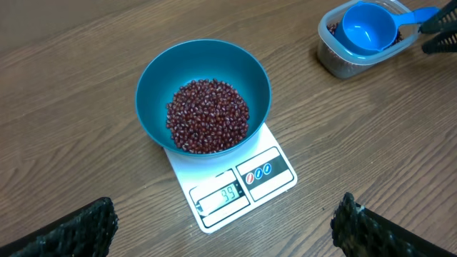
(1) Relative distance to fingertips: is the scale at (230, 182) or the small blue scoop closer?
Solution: scale
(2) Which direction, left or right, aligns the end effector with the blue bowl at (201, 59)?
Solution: left
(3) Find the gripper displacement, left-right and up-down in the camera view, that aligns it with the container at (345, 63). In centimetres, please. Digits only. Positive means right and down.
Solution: +18.9, -0.2
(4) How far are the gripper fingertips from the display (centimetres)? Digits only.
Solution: 23.2
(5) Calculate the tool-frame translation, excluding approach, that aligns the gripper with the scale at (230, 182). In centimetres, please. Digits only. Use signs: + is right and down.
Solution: +0.3, +13.9
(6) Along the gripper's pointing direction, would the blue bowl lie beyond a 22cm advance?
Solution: yes
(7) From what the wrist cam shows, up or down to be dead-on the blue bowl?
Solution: up
